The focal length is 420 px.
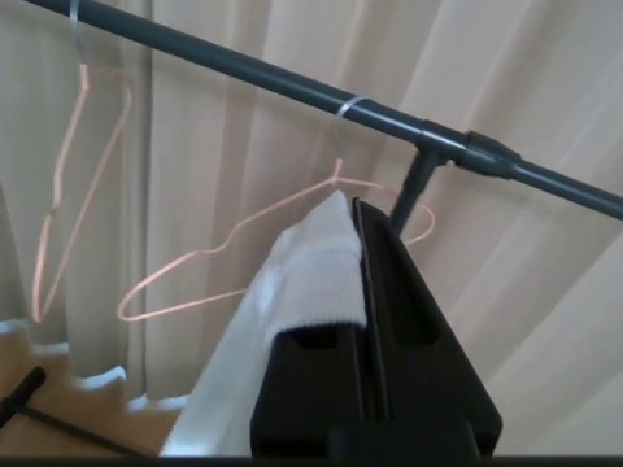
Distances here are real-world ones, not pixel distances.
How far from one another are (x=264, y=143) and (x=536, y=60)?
1.369 ft

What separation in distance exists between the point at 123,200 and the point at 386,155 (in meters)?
0.540

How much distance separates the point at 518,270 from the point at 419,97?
36.5 centimetres

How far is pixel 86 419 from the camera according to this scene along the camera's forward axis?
1.250m

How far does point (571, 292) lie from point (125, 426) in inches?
48.51

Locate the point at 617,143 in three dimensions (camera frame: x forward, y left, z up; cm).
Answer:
(58.0, -42.6, 12.5)

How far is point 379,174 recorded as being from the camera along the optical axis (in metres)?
0.685

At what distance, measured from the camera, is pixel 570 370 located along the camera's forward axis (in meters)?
0.833

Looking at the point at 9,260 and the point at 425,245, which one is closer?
the point at 425,245

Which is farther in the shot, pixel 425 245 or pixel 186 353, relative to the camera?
pixel 186 353

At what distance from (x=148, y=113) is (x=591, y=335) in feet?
2.922

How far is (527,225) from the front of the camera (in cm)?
68.5

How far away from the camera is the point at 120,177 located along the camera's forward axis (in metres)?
0.859

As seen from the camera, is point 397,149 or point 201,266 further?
point 201,266

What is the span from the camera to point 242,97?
2.266 ft

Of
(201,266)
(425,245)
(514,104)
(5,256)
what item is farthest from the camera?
(5,256)

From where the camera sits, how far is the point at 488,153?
353 millimetres

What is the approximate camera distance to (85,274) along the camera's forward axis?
41.65 inches

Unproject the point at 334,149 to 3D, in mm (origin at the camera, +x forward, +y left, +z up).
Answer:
(718, -40, 141)

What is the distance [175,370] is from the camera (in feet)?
4.072

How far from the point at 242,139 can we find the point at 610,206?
0.539 meters

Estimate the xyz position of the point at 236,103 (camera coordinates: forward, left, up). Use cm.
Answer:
(70.3, 12.2, 21.5)

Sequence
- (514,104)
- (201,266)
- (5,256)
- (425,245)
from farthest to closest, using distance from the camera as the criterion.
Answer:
(5,256)
(201,266)
(425,245)
(514,104)
